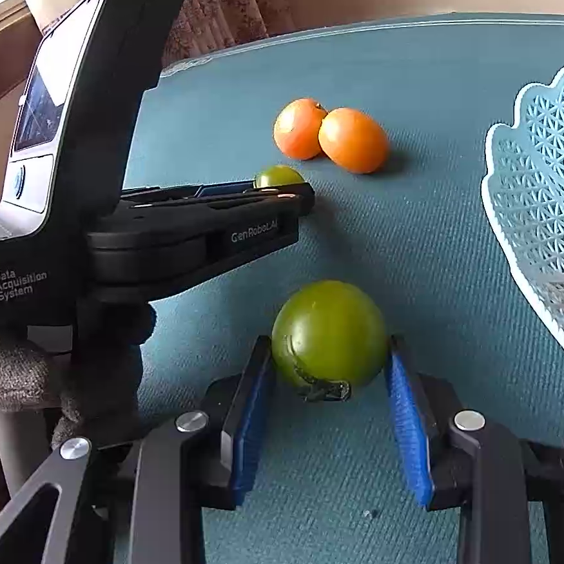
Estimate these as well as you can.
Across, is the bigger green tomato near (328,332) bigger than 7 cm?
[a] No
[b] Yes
[a] No
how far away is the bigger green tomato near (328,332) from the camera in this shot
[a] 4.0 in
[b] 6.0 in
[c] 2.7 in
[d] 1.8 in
[a] 4.0 in
